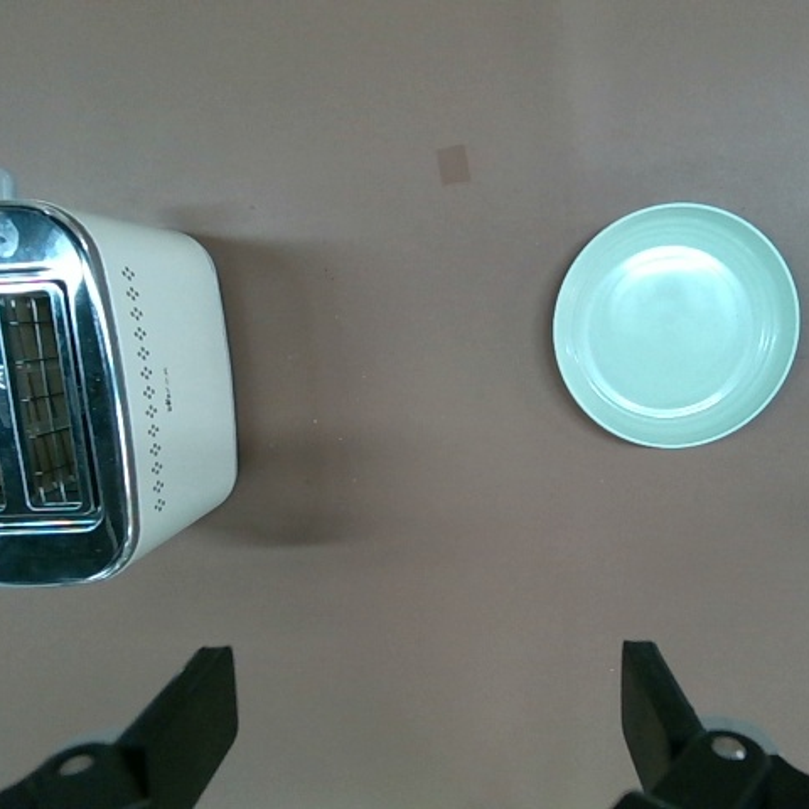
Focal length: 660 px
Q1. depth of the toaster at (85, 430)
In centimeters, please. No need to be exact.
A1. 41

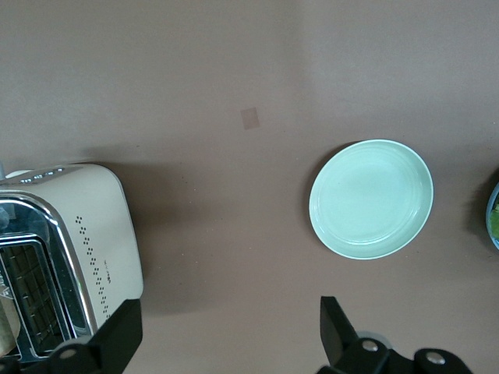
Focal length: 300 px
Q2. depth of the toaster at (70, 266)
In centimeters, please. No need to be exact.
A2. 32

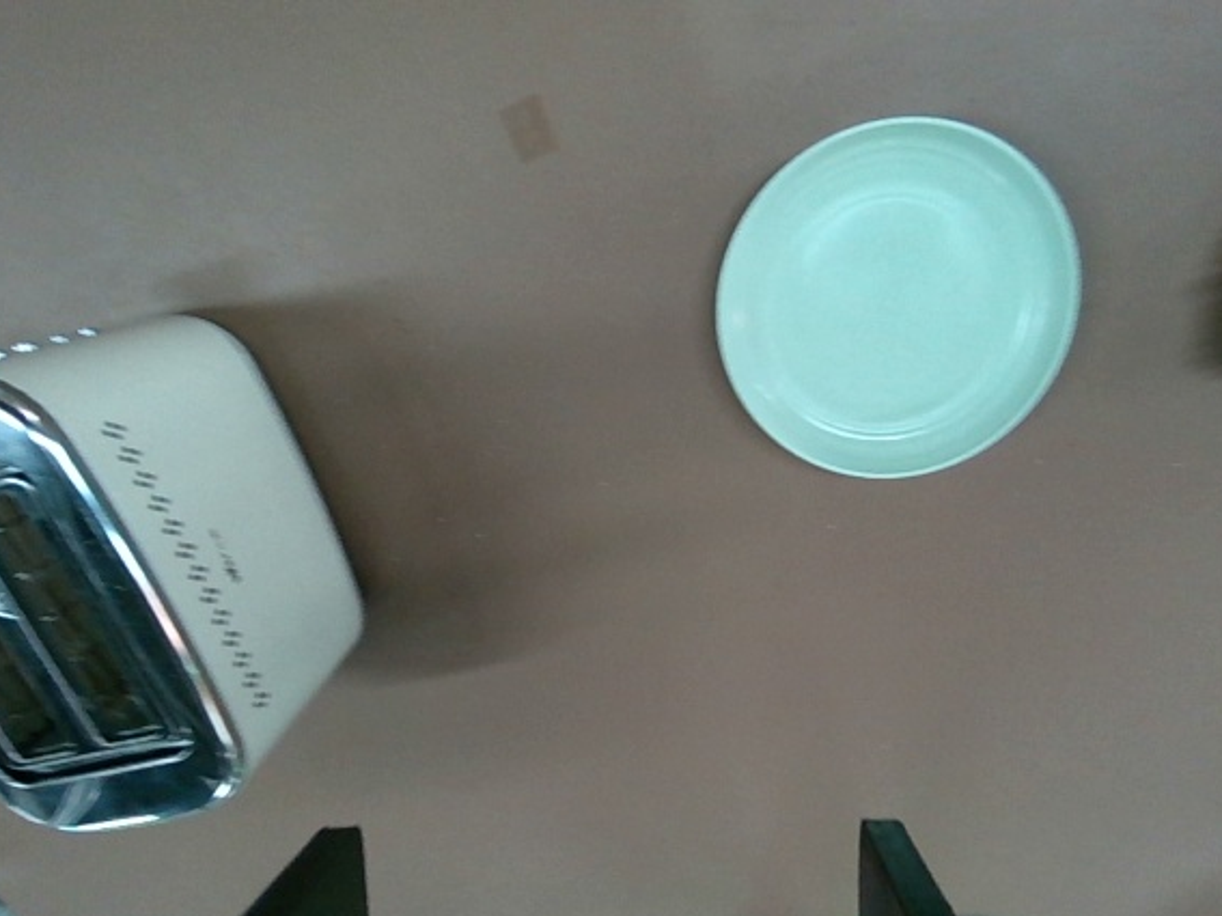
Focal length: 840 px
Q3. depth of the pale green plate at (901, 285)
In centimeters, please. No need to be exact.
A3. 48

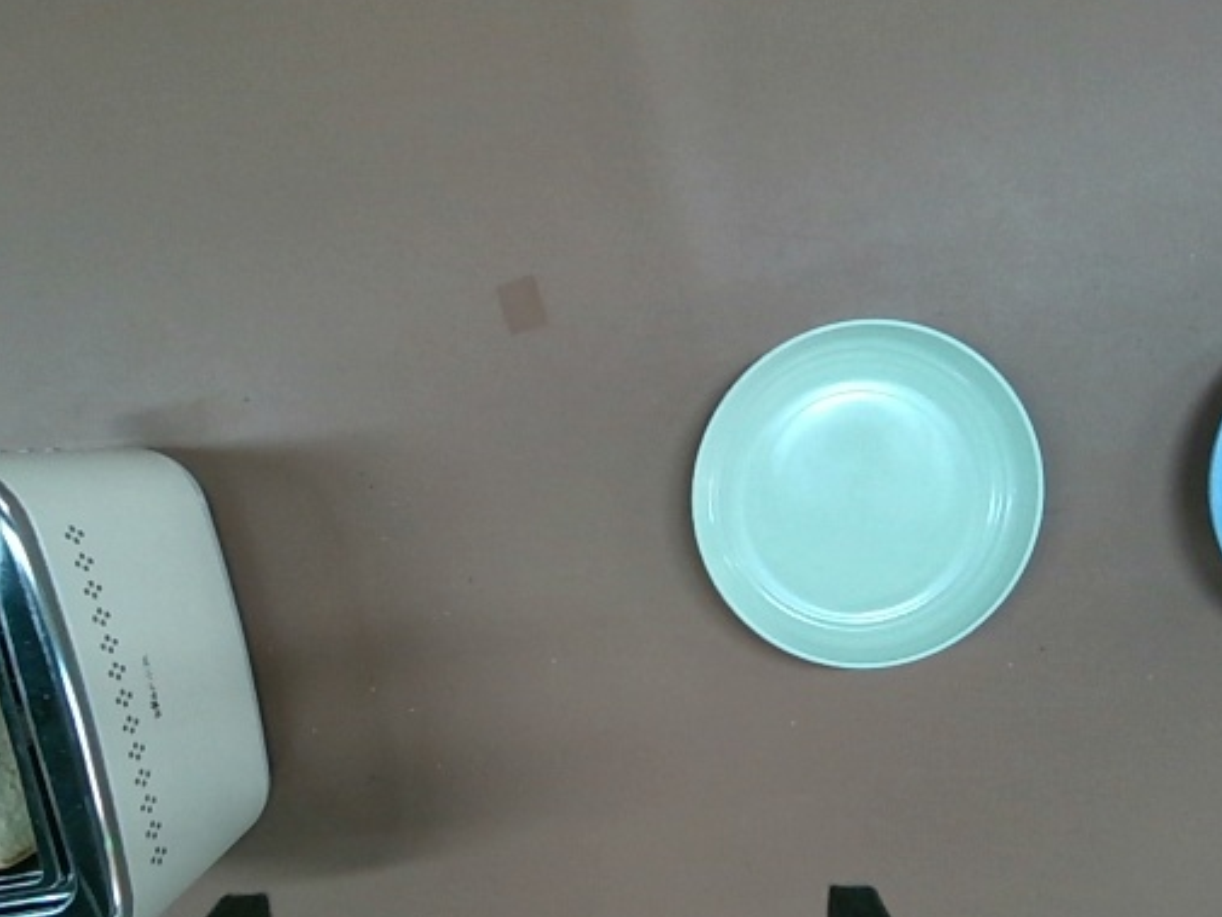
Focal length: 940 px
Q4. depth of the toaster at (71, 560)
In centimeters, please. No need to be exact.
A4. 42

